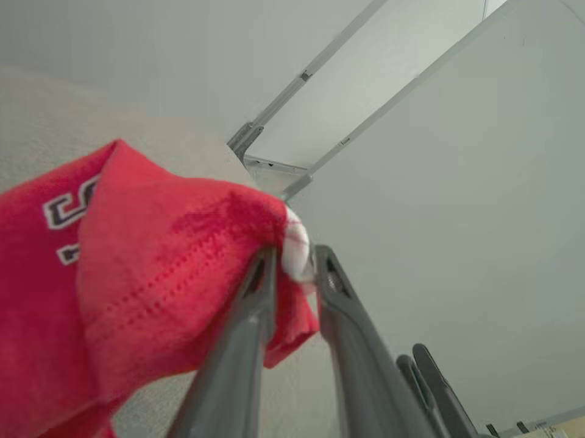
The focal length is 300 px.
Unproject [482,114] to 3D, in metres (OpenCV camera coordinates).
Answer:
(0.616, -0.340, 0.945)

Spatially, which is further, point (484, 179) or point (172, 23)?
point (484, 179)

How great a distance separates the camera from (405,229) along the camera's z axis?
1.055 meters

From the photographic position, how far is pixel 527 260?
88.0cm

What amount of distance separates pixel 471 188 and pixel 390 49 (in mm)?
650

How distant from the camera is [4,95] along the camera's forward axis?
0.857 feet

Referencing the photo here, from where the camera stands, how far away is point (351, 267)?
114.6cm

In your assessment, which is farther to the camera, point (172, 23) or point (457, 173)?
point (457, 173)

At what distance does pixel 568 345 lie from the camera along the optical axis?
82.7cm

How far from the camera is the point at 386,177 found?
1.094 m

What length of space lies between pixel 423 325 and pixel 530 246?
41.5 cm

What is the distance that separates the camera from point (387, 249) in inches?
42.65

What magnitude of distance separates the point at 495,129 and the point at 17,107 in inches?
44.50

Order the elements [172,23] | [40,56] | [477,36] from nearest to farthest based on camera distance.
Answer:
[40,56], [172,23], [477,36]

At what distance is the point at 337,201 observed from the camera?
1.181 metres

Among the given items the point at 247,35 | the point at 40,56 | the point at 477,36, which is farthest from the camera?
the point at 477,36

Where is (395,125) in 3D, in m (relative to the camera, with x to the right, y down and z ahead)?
(0.373, -0.344, 1.083)

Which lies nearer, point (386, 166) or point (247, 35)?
point (247, 35)

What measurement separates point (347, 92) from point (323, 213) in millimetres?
548

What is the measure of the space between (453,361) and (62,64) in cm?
131.8

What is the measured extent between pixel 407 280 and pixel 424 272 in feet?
0.206

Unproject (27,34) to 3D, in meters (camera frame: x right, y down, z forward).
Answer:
(-0.468, -0.326, 0.504)

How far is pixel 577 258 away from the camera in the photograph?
81.8 cm
